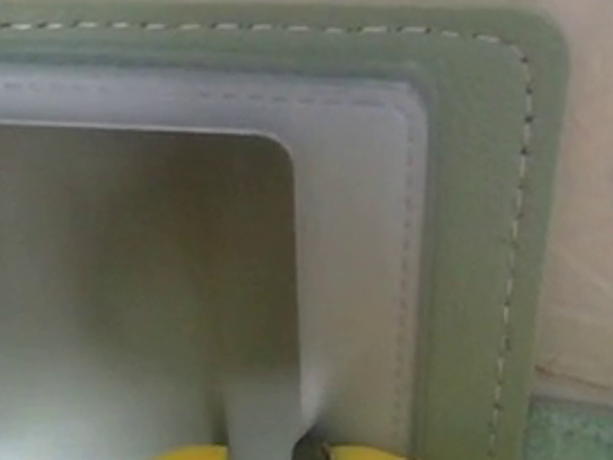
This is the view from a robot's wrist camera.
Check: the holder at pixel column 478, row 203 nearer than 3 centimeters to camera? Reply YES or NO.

NO

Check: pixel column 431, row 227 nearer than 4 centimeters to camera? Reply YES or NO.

NO

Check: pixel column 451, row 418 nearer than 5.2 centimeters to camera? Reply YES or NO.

NO

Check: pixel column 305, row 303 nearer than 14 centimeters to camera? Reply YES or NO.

YES

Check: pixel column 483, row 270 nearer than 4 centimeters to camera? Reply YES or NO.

NO

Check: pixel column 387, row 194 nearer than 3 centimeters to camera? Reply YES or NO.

NO

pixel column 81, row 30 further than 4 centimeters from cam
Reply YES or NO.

YES

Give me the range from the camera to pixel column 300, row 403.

approximately 8.8 centimeters

